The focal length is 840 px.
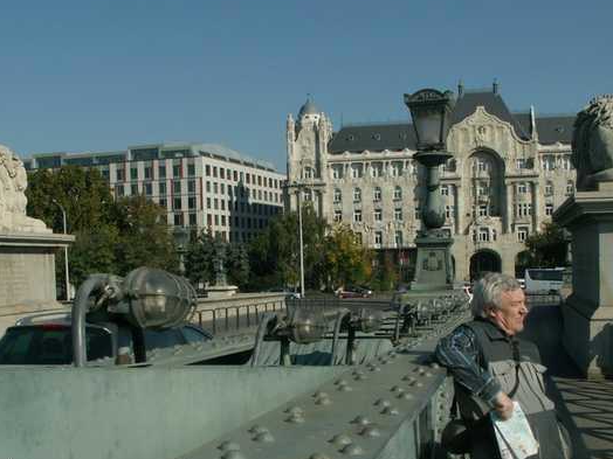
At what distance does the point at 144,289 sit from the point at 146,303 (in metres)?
0.06

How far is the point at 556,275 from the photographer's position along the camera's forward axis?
66.9 m

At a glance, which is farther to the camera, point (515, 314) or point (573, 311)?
point (573, 311)

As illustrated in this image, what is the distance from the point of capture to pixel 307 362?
872 cm

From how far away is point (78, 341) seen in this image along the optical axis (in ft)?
10.3

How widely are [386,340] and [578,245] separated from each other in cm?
703

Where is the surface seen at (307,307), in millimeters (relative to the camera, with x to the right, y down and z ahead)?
(4, 555, 5942)

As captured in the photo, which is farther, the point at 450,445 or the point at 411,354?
the point at 411,354

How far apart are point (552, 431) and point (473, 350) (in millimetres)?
461

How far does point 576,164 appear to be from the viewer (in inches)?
533

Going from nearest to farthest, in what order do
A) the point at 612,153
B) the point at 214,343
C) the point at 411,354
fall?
the point at 411,354 → the point at 214,343 → the point at 612,153

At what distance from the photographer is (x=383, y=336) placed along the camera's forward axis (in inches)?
333

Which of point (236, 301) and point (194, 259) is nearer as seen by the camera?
point (236, 301)

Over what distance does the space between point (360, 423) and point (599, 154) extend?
9671 millimetres

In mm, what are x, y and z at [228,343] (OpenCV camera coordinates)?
(-628, 925, 6768)

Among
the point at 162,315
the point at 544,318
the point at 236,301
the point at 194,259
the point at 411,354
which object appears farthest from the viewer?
the point at 194,259

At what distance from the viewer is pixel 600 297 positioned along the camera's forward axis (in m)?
11.1

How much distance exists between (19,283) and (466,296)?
622 inches

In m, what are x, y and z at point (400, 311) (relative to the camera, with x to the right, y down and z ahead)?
(0.90, 0.78, 8.05)

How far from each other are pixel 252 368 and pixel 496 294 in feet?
3.76

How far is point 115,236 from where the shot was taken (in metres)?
70.9

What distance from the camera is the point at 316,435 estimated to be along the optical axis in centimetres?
266

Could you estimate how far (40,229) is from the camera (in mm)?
25930
